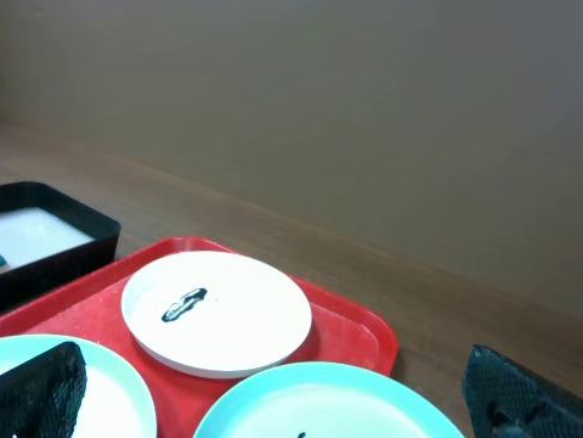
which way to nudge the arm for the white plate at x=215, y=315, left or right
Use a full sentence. To grasp the white plate at x=215, y=315, the jaws have to slide left.
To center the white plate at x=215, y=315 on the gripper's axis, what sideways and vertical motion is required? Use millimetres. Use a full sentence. The in-plane displacement from the gripper axis to the white plate at x=215, y=315 amounts to 61 millimetres left and 183 millimetres down.
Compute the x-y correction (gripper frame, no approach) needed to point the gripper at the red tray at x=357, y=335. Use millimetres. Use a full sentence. In gripper coordinates, pointing the fingers straight at the red tray at x=357, y=335 calls for a shift of 86 millimetres right and 213 millimetres down.
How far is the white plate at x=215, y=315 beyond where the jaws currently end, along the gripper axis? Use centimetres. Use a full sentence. The fingertips would draw level with the white plate at x=215, y=315 after a forward move of 24.7 centimetres.
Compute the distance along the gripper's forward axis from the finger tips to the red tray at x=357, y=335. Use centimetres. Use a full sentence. To be level with the red tray at x=357, y=335, the gripper must still advance 25.5 centimetres.
